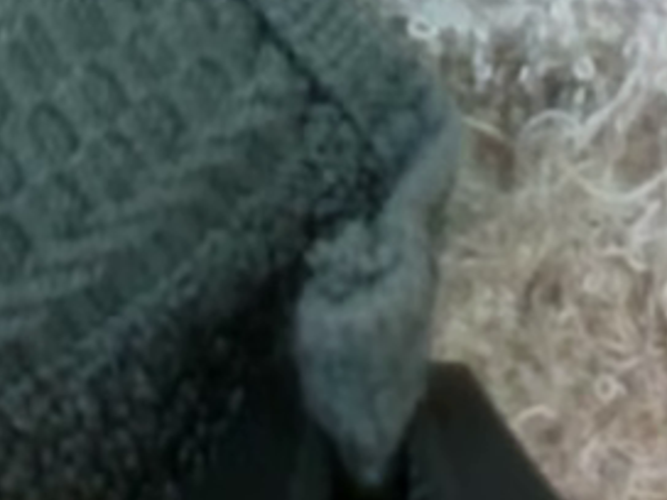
Please tell me the depth of the surface at [391, 40] as seen from the camera. Use m. Number only. 0.134
Based on this photo, what's the distance between the surface at [641, 390] and the surface at [293, 118] in m? Number only. 0.041
Where along the depth axis is the surface at [167, 25], counting from the camera in m? Number only. 0.137
